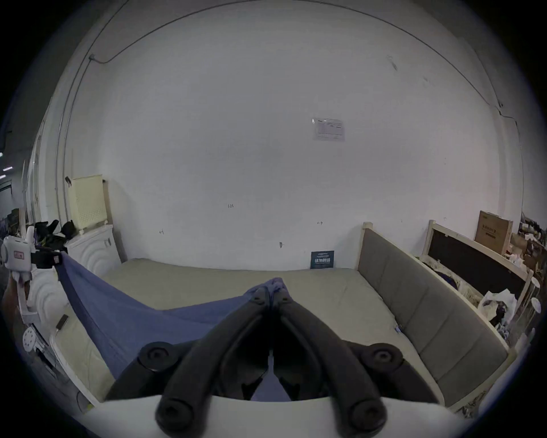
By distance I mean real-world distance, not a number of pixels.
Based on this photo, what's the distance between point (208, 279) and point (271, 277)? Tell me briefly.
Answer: 17.1 inches or so.
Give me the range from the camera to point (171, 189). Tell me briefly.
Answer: Its depth is about 41.9 inches.
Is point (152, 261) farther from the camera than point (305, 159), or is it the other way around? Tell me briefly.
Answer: That's point (152, 261).
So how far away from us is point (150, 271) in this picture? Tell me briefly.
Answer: Roughly 39.7 inches.
